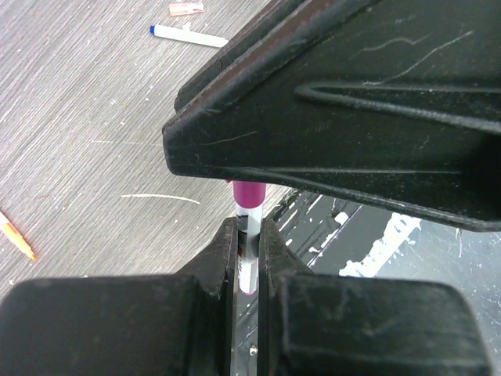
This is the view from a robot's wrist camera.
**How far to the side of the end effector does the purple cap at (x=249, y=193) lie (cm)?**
right: 0.2 cm

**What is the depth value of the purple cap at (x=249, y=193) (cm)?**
10.4 cm

